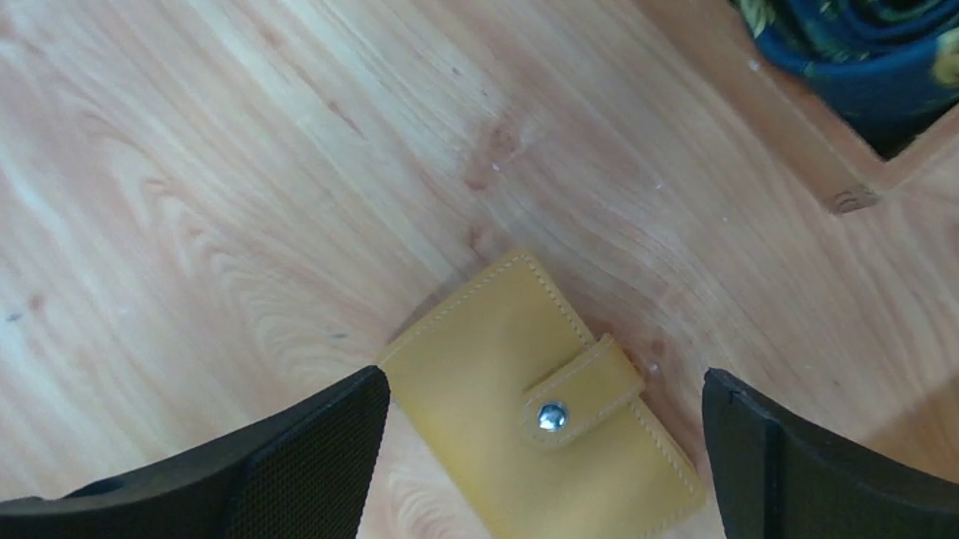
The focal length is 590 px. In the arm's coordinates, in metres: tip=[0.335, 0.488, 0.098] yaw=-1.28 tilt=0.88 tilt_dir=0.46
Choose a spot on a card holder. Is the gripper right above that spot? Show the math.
Card holder: pixel (567, 465)
Spot straight below the gripper: (572, 365)
Offset right in the image ≈ -0.004 m
Offset up in the image ≈ -0.033 m
Image right, in the arm's axes = (cos(yaw), sin(yaw)) = (cos(-1.28), sin(-1.28)) = (0.287, -0.958)
Image up, in the arm's axes = (-sin(yaw), cos(yaw)) = (0.958, 0.287)
Move = offset right × image right + offset up × image up = -0.004 × (0.287, -0.958) + (-0.033) × (0.958, 0.287) = (-0.033, -0.006) m
Goal = tip + move = (0.335, 0.488) + (-0.033, -0.006) = (0.302, 0.482) m
Length of the move = √((-0.033)² + (-0.006)²) = 0.034 m
Lined up (within 0.02 m)? 0.034 ≥ 0.02, so no
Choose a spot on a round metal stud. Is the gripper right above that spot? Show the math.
Round metal stud: pixel (550, 416)
Spot straight below the gripper: (572, 365)
Offset right in the image ≈ -0.008 m
Offset up in the image ≈ -0.016 m
Image right, in the arm's axes = (cos(yaw), sin(yaw)) = (cos(-1.28), sin(-1.28)) = (0.287, -0.958)
Image up, in the arm's axes = (-sin(yaw), cos(yaw)) = (0.958, 0.287)
Move = offset right × image right + offset up × image up = -0.008 × (0.287, -0.958) + (-0.016) × (0.958, 0.287) = (-0.018, 0.003) m
Goal = tip + move = (0.335, 0.488) + (-0.018, 0.003) = (0.317, 0.491) m
Length of the move = √((-0.018)² + 0.003²) = 0.018 m
Lined up (within 0.02 m)? 0.018 < 0.02, so yes
